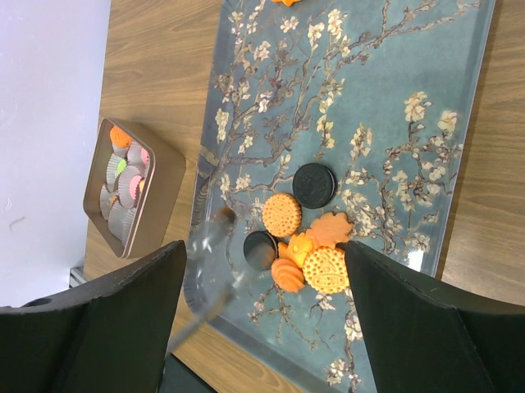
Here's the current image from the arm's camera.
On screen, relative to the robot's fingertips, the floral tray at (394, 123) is higher.
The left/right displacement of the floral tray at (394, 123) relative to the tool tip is 11.4 centimeters right.
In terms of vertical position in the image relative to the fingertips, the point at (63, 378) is further down.
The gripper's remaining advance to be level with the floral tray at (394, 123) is 14.8 centimeters.
